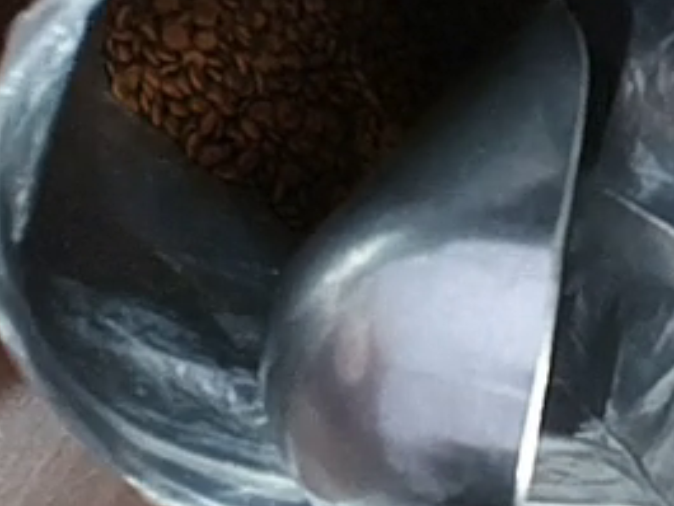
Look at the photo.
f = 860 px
distance the surface at [329, 420] to the surface at [370, 319] ... 1.3 centimetres
nearest to cam (the surface at [245, 143]|the surface at [370, 319]) ... The surface at [370, 319]
measured depth of the surface at [329, 420] ... 9.6 centimetres
